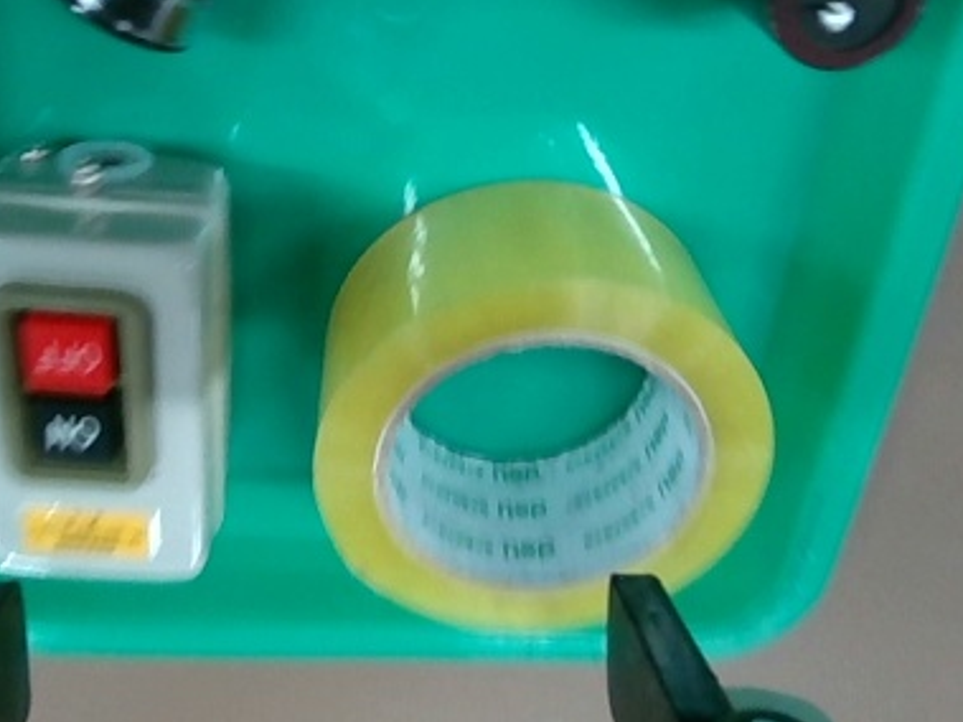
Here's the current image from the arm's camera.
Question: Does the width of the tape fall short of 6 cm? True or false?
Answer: False.

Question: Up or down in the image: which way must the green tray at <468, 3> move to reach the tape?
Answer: Down.

